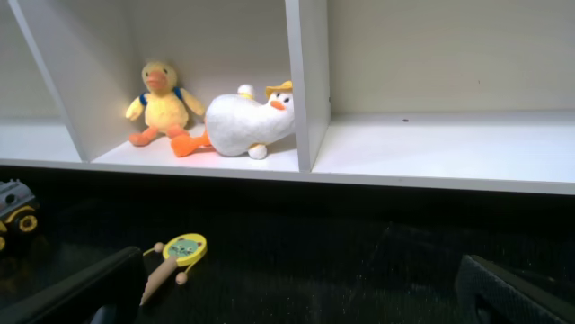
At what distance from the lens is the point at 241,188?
1.556 feet

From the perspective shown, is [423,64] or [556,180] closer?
[556,180]

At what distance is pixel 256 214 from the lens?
40.7cm

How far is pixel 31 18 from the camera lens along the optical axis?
33.0 centimetres

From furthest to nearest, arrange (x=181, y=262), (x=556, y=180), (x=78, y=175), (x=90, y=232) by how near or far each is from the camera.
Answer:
1. (x=78, y=175)
2. (x=90, y=232)
3. (x=181, y=262)
4. (x=556, y=180)

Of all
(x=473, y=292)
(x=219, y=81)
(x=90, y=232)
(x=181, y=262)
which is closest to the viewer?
(x=473, y=292)

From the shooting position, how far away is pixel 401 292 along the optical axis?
27.8cm

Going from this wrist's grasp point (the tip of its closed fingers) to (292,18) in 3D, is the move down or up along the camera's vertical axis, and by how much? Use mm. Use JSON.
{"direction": "up", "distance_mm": 158}

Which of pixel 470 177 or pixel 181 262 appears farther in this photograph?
pixel 181 262

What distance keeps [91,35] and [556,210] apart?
0.644 m

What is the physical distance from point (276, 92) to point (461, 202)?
0.924ft

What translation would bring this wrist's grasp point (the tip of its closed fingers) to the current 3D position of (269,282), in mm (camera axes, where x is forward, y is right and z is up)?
(204, -18, -91)

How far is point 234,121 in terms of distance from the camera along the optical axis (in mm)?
345

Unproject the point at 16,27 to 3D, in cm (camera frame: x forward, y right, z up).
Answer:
(58.1, -53.3, 27.2)

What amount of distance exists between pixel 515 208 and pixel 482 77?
0.185 metres

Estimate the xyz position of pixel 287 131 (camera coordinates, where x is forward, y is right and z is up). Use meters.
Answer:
(0.348, 0.003, 0.039)

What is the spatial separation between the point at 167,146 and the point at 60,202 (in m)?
0.234

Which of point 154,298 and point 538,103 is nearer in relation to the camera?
point 154,298

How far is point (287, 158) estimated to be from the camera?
0.352 metres

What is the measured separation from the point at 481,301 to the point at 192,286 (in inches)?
11.59

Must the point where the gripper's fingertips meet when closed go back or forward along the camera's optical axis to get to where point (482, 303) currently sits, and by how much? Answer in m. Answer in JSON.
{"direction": "back", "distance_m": 0.031}

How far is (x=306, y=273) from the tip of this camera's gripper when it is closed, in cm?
22.7

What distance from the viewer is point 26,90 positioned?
64.5 centimetres

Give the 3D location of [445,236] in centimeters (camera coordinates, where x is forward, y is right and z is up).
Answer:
(33.7, 18.4, -8.2)

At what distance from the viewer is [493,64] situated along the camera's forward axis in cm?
40.6

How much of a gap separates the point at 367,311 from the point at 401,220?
140 millimetres

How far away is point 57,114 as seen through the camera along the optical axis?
0.646m
